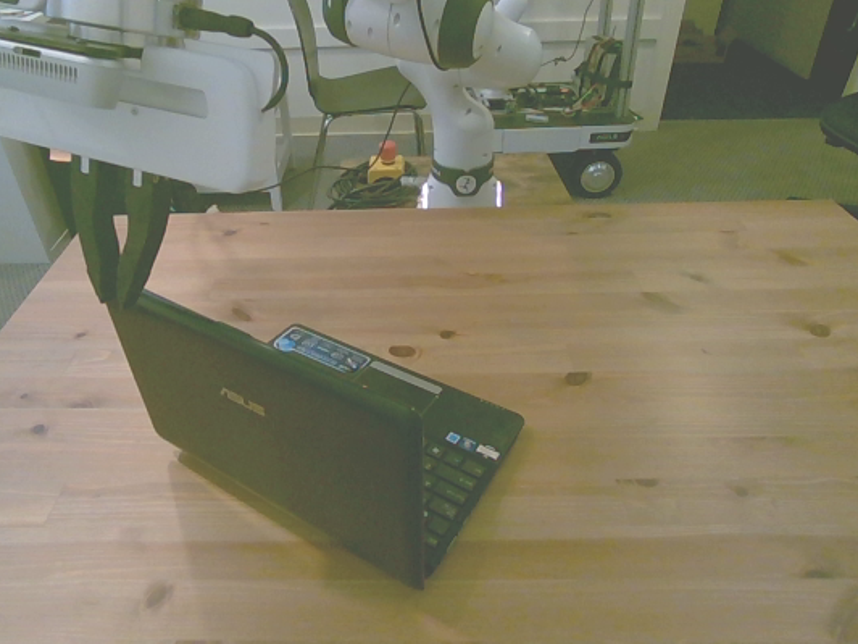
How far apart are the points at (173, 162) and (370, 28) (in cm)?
46.6
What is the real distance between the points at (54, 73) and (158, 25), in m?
0.09
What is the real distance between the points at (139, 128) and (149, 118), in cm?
0.9
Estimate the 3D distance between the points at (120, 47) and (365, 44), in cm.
48.8
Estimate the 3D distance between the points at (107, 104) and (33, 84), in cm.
5.5
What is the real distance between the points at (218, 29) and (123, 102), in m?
0.07
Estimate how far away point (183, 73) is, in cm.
35.0
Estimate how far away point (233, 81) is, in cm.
34.1
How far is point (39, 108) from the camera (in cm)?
38.9
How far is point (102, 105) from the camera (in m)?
0.37
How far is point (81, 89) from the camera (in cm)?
37.5
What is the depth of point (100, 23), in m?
0.33
